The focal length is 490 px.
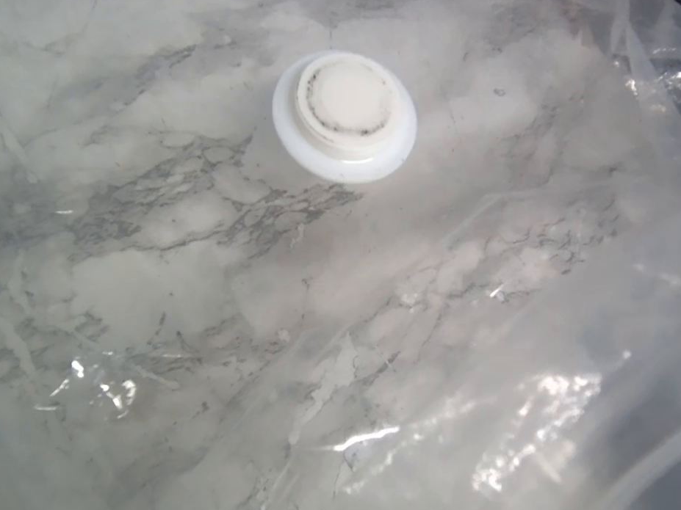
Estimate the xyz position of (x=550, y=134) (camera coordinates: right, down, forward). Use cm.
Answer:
(11.2, -5.8, 27.4)

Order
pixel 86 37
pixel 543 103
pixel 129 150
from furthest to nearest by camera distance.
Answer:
pixel 543 103 → pixel 86 37 → pixel 129 150

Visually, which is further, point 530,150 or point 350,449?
point 530,150

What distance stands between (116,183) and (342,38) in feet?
0.452

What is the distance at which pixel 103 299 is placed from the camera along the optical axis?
0.181 meters

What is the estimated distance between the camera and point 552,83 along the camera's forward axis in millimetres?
291

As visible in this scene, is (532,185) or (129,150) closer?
(129,150)

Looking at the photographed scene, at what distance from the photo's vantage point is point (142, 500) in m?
0.152

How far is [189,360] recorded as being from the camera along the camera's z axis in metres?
0.177

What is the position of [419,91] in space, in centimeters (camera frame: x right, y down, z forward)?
(4.1, -7.7, 26.7)

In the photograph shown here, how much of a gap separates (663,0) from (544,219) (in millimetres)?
159

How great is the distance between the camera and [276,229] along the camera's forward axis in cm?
21.1

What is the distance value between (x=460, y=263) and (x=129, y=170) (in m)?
0.147

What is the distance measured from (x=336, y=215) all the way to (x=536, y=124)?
0.128 m

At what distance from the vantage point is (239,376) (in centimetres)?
17.9

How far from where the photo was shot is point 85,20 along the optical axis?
24.5cm

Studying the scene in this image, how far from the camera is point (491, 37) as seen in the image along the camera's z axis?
298 millimetres

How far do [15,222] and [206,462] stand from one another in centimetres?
11.4

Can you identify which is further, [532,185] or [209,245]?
[532,185]

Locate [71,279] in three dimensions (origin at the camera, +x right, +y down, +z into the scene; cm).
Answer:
(-9.9, 1.0, 18.2)

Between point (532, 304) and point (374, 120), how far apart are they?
0.110 meters

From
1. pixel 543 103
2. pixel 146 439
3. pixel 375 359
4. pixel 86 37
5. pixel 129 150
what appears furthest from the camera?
pixel 543 103

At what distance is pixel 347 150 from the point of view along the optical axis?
0.781 feet
